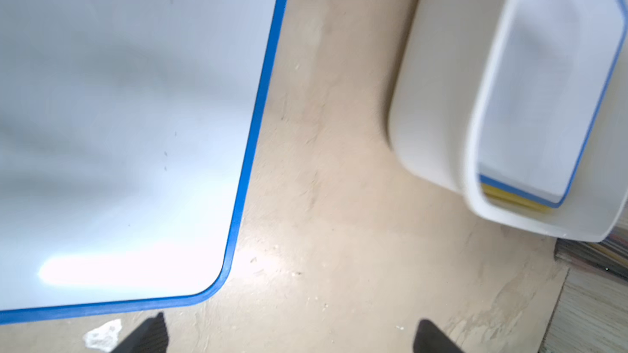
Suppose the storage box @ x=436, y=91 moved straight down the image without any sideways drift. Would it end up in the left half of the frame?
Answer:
no
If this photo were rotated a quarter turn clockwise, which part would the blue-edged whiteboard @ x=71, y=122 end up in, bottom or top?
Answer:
top
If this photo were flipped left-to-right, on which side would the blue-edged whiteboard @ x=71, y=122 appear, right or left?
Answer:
right
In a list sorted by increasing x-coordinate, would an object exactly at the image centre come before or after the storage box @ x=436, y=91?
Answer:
before
